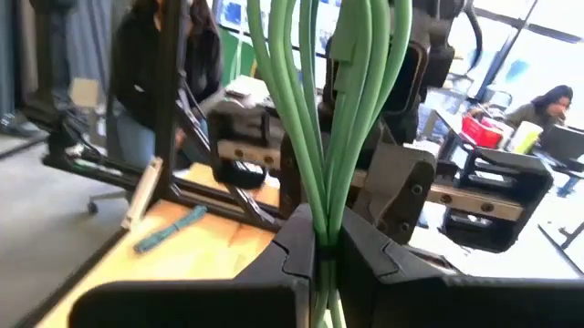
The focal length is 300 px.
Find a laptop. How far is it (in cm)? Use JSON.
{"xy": [562, 139], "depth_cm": 214.7}
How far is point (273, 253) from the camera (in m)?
0.07
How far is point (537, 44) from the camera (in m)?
2.98
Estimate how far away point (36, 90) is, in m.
0.61
